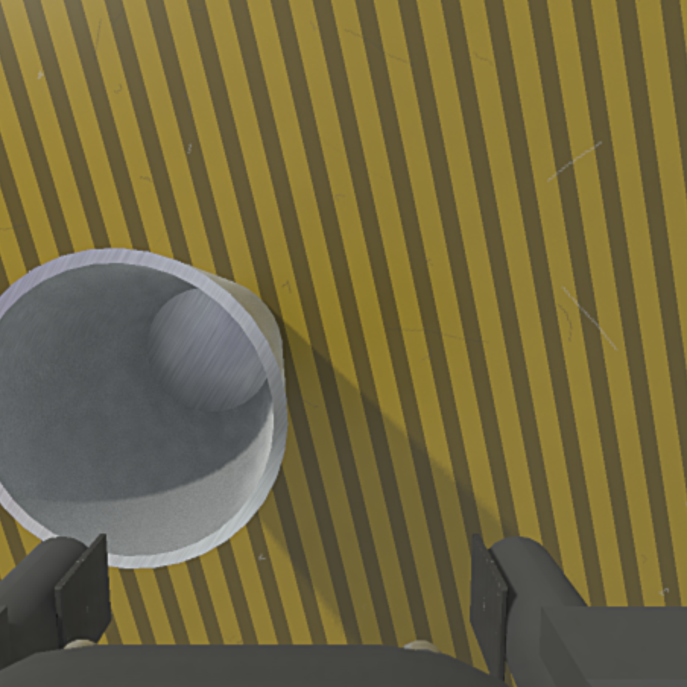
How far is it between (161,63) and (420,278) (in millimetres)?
112

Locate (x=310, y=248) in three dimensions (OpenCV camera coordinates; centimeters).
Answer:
(-1.1, -3.3, 19.2)

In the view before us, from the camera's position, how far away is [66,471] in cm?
14.1

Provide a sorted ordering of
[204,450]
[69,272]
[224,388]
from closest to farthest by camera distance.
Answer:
[69,272]
[204,450]
[224,388]

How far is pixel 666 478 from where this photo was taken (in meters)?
0.20

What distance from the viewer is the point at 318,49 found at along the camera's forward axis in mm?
181

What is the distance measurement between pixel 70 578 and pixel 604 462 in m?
0.18

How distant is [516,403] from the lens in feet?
0.66

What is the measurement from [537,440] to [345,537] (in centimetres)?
7.8

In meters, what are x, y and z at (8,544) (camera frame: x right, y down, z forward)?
(-0.129, 0.077, 0.213)

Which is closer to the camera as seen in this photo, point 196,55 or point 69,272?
point 69,272

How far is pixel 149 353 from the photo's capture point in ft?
0.64

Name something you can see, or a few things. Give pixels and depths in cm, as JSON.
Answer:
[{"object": "cup", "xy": [128, 405], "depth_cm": 17.6}]

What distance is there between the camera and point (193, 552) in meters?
0.13

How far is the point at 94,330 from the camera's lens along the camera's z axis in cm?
15.9

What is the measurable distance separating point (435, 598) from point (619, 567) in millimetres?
68

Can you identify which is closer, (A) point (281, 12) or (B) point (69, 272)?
(B) point (69, 272)

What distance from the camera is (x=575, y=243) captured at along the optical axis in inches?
7.52
